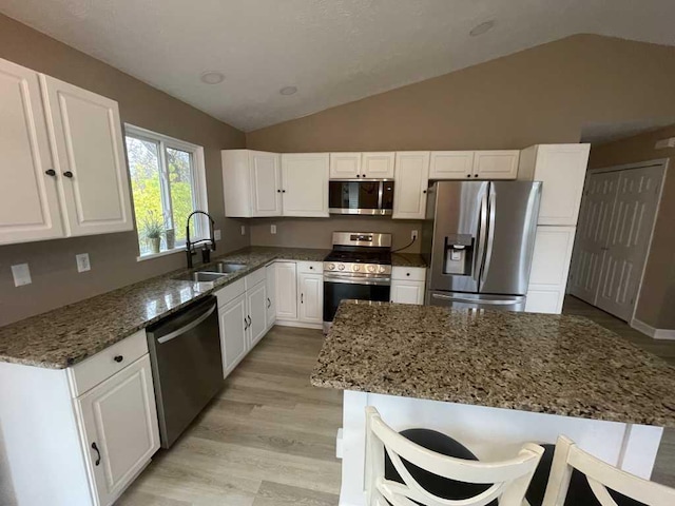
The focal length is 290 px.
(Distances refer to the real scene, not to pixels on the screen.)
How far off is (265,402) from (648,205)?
4.86 meters

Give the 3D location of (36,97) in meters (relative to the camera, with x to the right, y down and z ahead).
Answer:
(-1.32, -0.68, 1.27)

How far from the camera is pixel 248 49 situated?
6.80 ft

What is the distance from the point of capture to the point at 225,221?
343 centimetres

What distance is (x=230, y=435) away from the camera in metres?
1.92

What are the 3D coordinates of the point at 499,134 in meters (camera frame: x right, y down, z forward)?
(1.86, -1.36, 3.32)

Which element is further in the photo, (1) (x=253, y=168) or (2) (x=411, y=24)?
(1) (x=253, y=168)

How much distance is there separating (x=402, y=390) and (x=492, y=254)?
2.13 metres

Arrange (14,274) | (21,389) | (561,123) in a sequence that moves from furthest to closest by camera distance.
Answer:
1. (561,123)
2. (14,274)
3. (21,389)

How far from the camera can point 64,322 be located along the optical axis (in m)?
1.51

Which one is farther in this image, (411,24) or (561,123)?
(561,123)

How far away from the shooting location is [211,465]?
1707 millimetres

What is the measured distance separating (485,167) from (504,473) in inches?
122

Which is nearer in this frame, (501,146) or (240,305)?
(240,305)

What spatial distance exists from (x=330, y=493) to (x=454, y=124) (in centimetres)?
362

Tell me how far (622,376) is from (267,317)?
2868 mm

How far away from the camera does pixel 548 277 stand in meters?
2.85

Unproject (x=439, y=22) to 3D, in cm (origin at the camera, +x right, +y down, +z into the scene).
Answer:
(78, -177, 221)

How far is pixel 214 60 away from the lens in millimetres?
2119

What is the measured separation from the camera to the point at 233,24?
1802 mm

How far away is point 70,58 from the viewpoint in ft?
5.54

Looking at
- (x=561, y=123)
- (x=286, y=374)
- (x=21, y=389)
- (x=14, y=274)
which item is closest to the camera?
(x=21, y=389)

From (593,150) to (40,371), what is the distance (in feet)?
21.4
